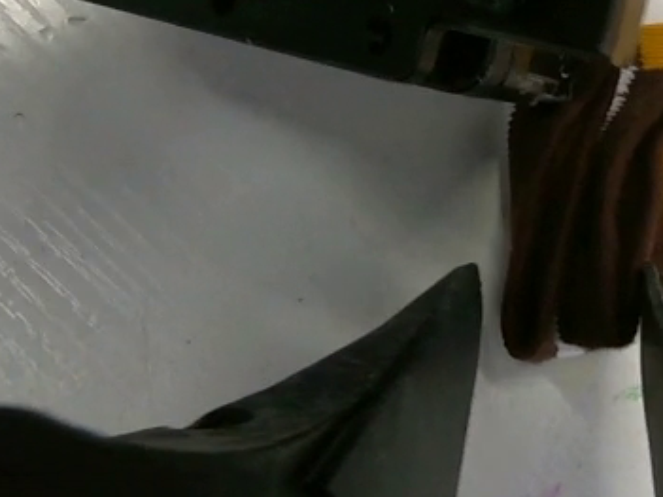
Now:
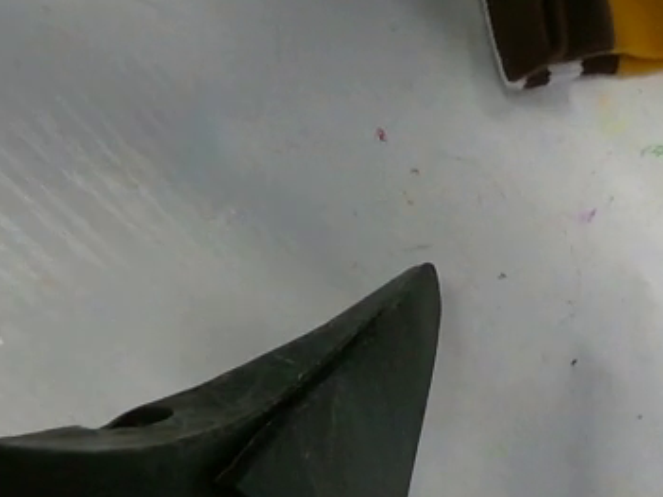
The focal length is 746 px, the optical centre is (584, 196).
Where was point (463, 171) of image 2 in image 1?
hidden
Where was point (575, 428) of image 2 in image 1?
out of view
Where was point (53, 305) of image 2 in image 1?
out of view
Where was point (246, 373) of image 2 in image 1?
on the gripper
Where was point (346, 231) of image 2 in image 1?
out of view
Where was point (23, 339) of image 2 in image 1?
out of view
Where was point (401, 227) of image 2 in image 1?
out of view
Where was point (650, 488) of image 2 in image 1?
out of view
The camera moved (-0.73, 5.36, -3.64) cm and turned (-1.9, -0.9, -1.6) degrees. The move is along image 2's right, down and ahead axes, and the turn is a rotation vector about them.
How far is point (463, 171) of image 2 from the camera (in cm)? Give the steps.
Same point in image 1: hidden, so can't triangulate
Estimated depth: about 18.3 cm
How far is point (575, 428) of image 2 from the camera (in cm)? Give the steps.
Same point in image 1: out of view, so can't triangulate
Estimated depth: about 18.8 cm
